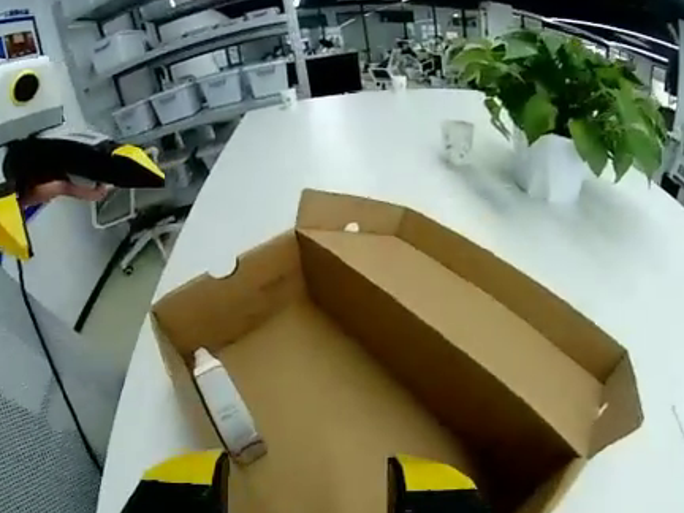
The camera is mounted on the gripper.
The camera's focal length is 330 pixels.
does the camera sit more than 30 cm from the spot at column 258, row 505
no
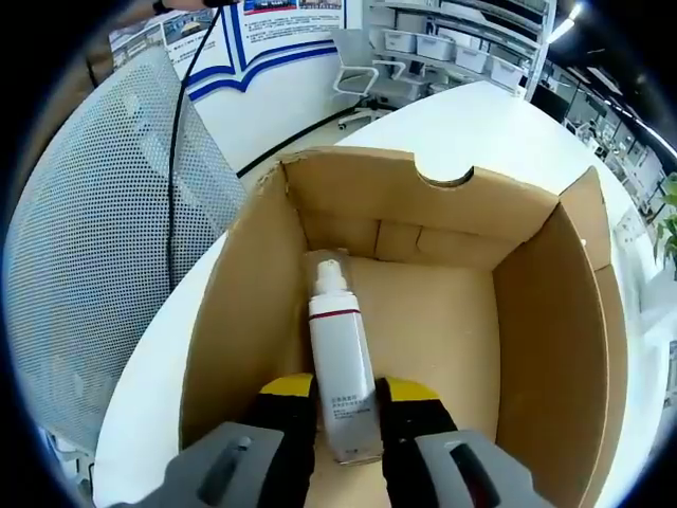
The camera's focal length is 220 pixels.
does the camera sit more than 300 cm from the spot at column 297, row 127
no
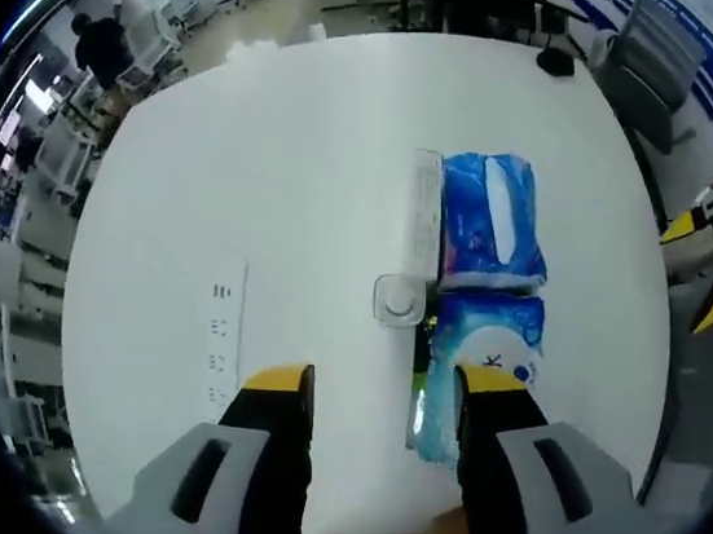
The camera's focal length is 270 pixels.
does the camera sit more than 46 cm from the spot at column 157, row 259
no
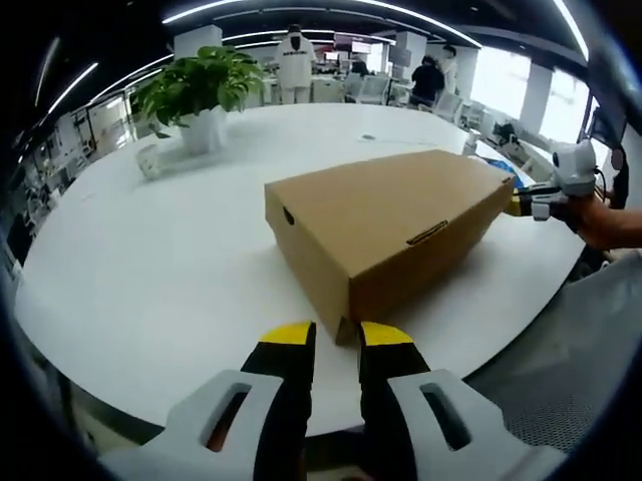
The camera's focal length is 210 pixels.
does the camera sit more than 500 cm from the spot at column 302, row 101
no
